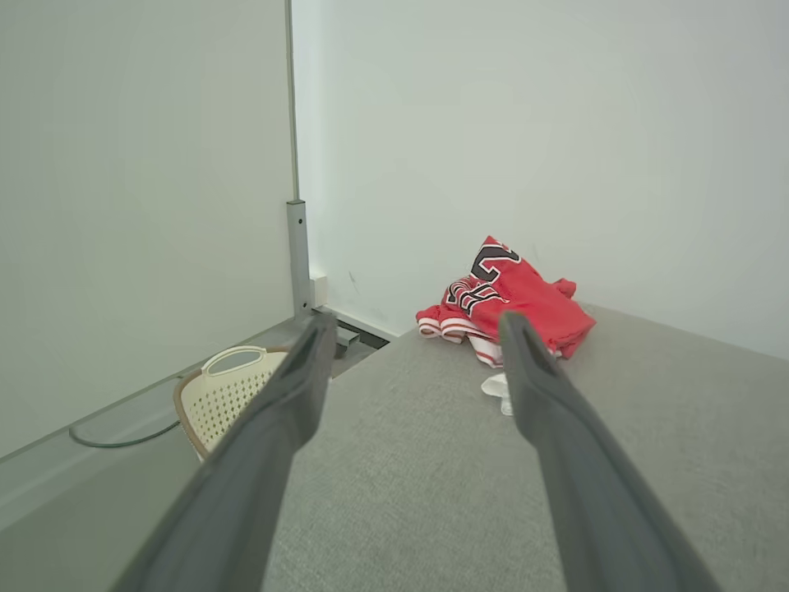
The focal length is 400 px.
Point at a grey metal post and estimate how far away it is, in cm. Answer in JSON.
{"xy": [296, 206], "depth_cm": 93.1}
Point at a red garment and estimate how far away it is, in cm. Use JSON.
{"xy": [504, 286], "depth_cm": 44.3}
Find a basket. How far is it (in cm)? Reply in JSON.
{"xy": [211, 393], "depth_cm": 71.6}
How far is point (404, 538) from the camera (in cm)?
24.5
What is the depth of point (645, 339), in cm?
45.3
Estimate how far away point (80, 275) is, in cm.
61.7
